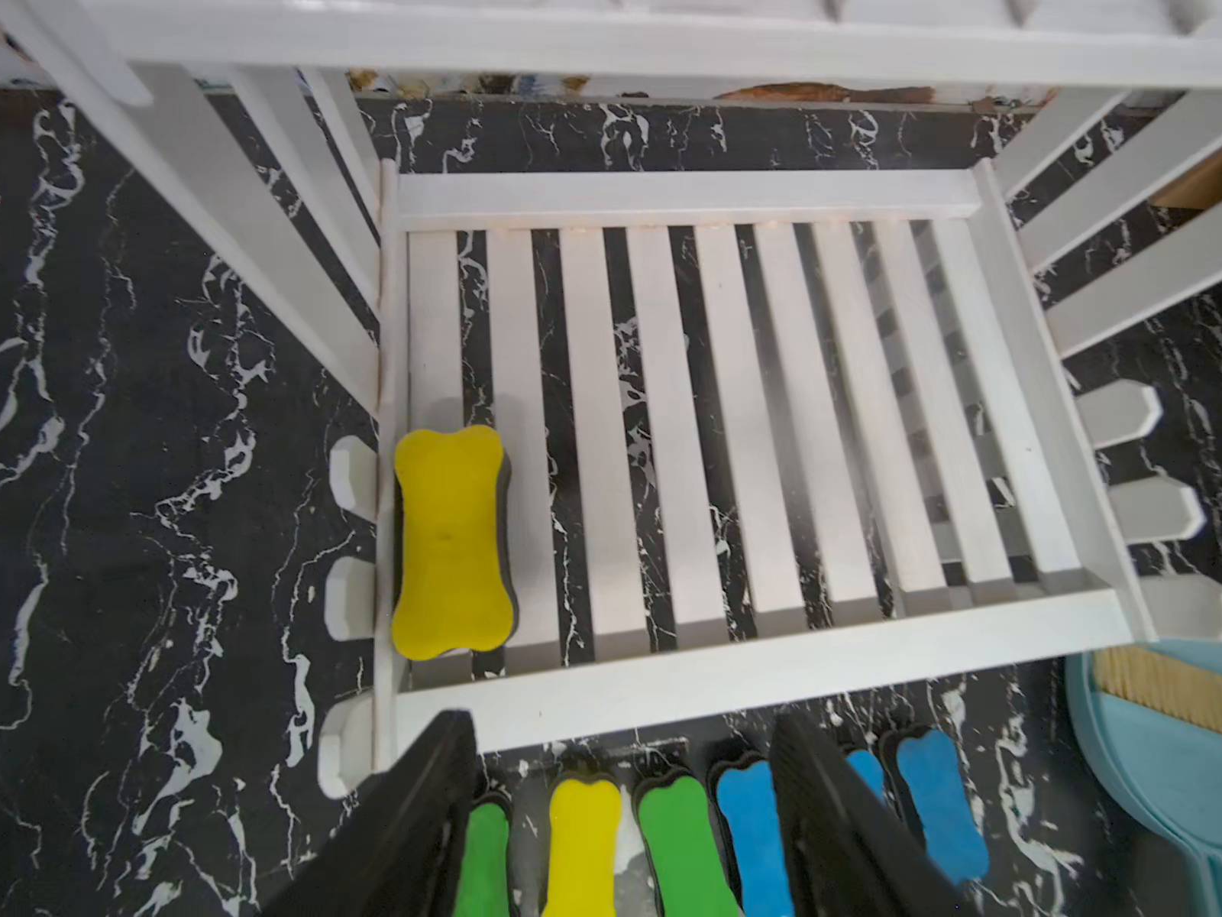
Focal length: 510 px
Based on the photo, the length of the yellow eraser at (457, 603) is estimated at 0.067 m.
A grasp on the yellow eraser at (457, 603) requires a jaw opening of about 0.032 m.
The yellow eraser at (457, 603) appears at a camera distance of 0.164 m.
